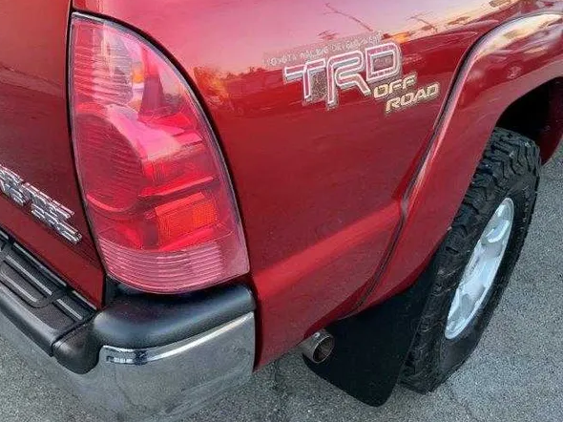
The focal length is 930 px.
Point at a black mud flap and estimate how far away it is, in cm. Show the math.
Location: (375, 344)
Edge pixels: (341, 388), (434, 260)
Span in the image = sqrt((434 - 341)^2 + (388 - 260)^2) = 158 px
Actual span: about 33.1 cm
Depth = focal length * actual span / span in the image = 930 * 33.1 / 158 = 194.8 cm
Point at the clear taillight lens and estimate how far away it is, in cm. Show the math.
Location: (150, 165)
Edge pixels: (93, 18), (196, 287)
Span in the image = sqrt((196 - 93)^2 + (287 - 18)^2) = 288 px
Actual span: about 44.5 cm
Depth = focal length * actual span / span in the image = 930 * 44.5 / 288 = 143.7 cm
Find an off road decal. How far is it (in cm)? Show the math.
Location: (353, 73)
Edge pixels: (265, 59), (437, 84)
Span in the image = sqrt((437 - 265)^2 + (84 - 59)^2) = 174 px
Actual span: about 28.4 cm
Depth = focal length * actual span / span in the image = 930 * 28.4 / 174 = 151.8 cm
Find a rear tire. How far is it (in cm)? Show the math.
Location: (456, 255)
Edge pixels: (422, 390), (523, 137)
Span in the image = sqrt((523 - 422)^2 + (390 - 137)^2) = 272 px
Actual span: about 57.9 cm
Depth = focal length * actual span / span in the image = 930 * 57.9 / 272 = 198.0 cm
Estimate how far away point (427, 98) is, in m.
1.661
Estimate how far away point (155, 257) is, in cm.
147.5
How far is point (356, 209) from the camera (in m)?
1.650
